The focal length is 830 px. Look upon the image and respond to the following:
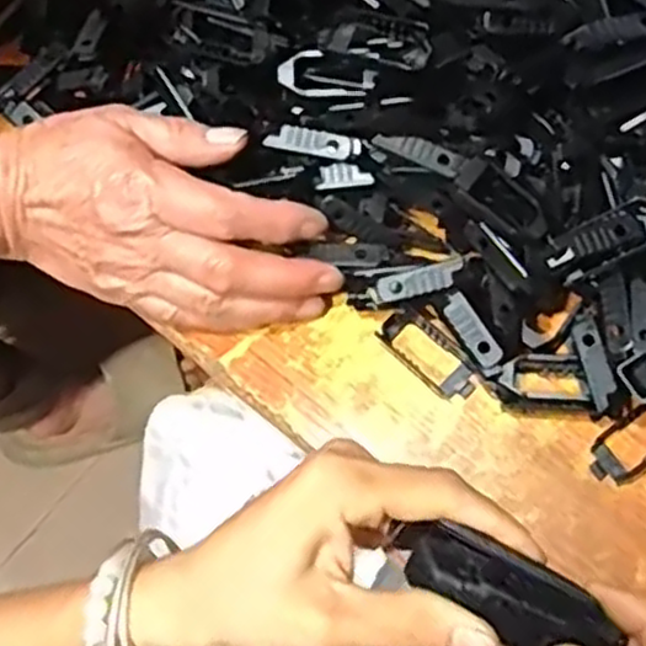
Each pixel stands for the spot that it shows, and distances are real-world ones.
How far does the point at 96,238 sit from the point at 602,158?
234mm

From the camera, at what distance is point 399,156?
0.371m

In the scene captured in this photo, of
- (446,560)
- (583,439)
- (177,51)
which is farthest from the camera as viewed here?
(177,51)

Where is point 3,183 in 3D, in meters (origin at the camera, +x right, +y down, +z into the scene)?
(-0.142, -0.063, 0.389)

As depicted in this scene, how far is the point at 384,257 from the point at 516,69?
10.4 cm

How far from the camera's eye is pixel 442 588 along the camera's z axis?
261 millimetres

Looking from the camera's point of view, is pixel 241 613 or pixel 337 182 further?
pixel 337 182

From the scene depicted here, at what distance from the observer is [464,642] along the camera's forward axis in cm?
25.2

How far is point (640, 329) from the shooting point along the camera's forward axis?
35.8cm

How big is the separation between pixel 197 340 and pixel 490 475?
15.5 cm

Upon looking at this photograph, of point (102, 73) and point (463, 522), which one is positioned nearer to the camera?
point (463, 522)

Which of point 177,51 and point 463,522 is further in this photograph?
point 177,51

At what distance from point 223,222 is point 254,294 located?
36mm

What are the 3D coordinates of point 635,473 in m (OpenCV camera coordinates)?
(0.140, 0.067, 0.360)

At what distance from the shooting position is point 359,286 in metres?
0.391

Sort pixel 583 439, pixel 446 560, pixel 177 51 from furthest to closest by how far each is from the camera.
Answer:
pixel 177 51 > pixel 583 439 > pixel 446 560

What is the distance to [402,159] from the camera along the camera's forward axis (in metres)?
0.374

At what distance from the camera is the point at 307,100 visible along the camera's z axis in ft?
1.241

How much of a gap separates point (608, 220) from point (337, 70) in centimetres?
13.8

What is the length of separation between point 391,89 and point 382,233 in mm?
69

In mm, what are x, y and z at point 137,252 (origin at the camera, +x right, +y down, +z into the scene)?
(-82, -32, 384)

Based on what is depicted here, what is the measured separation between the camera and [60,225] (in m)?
0.391

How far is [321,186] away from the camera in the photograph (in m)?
0.399
